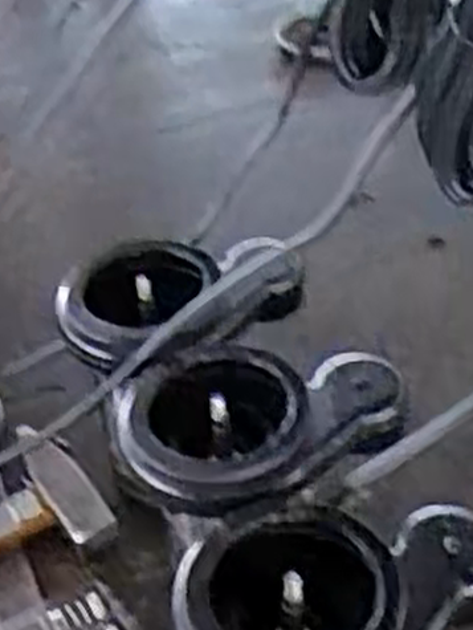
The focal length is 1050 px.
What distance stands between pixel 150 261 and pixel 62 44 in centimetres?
60.2

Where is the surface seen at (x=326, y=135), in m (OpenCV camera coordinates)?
(0.096, -0.192, 1.129)

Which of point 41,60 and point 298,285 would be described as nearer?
point 298,285

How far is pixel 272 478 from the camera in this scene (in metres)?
0.59

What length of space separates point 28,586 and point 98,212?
0.53 meters

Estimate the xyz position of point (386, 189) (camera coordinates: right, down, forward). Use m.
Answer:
(0.152, -0.128, 1.079)

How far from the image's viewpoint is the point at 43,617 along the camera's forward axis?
70.7 cm

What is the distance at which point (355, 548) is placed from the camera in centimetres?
56.4

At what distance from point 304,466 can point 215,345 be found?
0.11m

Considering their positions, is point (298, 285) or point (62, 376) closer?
point (298, 285)

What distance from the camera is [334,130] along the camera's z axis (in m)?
1.12

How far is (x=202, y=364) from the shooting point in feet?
2.18

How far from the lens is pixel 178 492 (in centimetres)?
59.0

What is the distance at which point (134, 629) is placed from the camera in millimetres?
709

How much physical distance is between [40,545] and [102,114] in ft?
2.15

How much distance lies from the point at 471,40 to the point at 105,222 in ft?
2.32

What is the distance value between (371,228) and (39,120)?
40.0 centimetres

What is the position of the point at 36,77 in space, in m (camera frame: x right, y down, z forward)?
(-0.238, -0.282, 1.236)

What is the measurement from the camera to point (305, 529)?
0.56 metres

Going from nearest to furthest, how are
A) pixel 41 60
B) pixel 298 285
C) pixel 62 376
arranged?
pixel 298 285 < pixel 62 376 < pixel 41 60

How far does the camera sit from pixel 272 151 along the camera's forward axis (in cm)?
117.2

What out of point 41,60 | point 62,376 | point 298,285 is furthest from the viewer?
point 41,60
